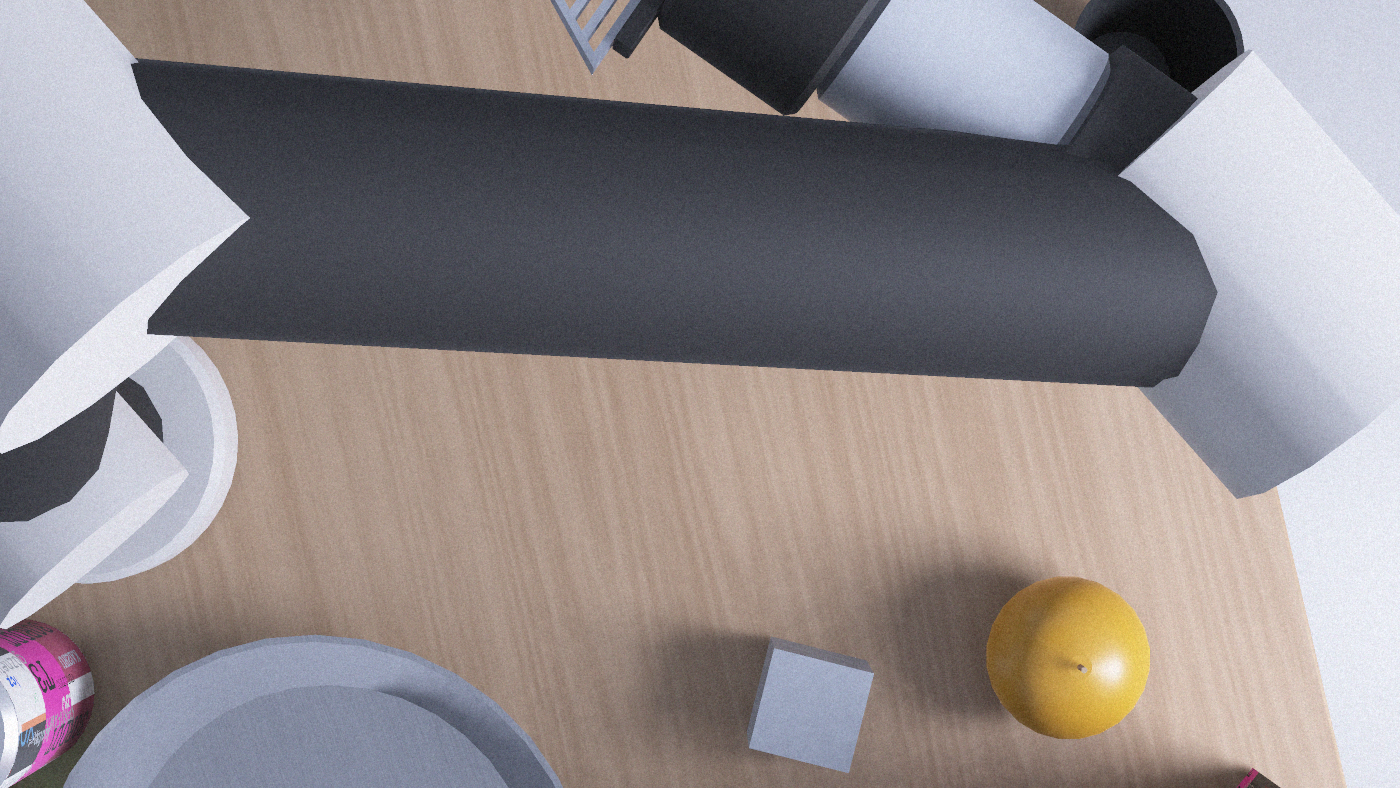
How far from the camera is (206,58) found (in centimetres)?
101.7

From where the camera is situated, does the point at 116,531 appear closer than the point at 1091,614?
Yes

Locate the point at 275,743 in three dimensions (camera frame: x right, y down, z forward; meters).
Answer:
(-0.188, 0.155, 1.016)

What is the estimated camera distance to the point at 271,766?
1016 millimetres

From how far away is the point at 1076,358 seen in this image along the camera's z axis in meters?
0.66

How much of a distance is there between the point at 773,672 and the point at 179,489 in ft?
0.87

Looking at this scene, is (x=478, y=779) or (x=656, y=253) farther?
(x=478, y=779)

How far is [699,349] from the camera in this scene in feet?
2.05

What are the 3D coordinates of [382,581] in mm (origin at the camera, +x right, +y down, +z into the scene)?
(-141, 83, 1019)

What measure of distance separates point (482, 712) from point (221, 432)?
0.540 feet

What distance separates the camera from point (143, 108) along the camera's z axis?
0.56 meters

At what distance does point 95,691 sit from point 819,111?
41.2 cm

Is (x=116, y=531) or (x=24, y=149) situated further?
(x=116, y=531)

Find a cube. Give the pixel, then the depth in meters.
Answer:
(809,704), 0.976 meters

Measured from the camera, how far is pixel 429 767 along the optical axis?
101.6 centimetres

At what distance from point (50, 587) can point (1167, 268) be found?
1.495ft

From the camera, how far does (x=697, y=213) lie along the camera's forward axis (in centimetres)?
60.5

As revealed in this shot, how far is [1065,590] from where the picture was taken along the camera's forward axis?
3.185 ft
